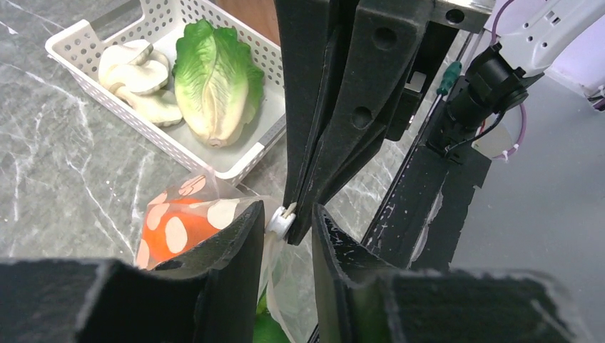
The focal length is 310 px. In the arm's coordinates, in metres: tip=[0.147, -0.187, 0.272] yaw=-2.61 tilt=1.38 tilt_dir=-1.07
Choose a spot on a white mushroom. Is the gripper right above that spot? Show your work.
White mushroom: at (143, 78)
Spot straight below the gripper: (288, 210)
Error right in the image ≈ -0.172 m
Error up in the image ≈ 0.239 m
Image right, in the arm's axes = (cos(yaw), sin(yaw)) = (cos(-2.61), sin(-2.61)) = (-0.862, -0.507)
Image up, in the arm's axes = (-sin(yaw), cos(yaw)) = (0.507, -0.862)
Move = error right × image right + error up × image up = -0.172 × (-0.862, -0.507) + 0.239 × (0.507, -0.862) = (0.269, -0.119) m
New position = tip + move = (0.147, -0.187) + (0.269, -0.119) = (0.416, -0.306) m
Length of the move = √(0.269² + (-0.119)²) = 0.294 m
Lined up (within 0.02 m)? 0.294 ≥ 0.02, so no
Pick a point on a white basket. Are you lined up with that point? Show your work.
White basket: at (76, 46)
Spot straight below the gripper: (288, 210)
Error right in the image ≈ -0.264 m
Error up in the image ≈ 0.276 m
Image right, in the arm's axes = (cos(yaw), sin(yaw)) = (cos(-2.61), sin(-2.61)) = (-0.862, -0.507)
Image up, in the arm's axes = (-sin(yaw), cos(yaw)) = (0.507, -0.862)
Move = error right × image right + error up × image up = -0.264 × (-0.862, -0.507) + 0.276 × (0.507, -0.862) = (0.368, -0.104) m
New position = tip + move = (0.147, -0.187) + (0.368, -0.104) = (0.515, -0.291) m
Length of the move = √(0.368² + (-0.104)²) = 0.382 m
Lined up (within 0.02 m)? 0.382 ≥ 0.02, so no
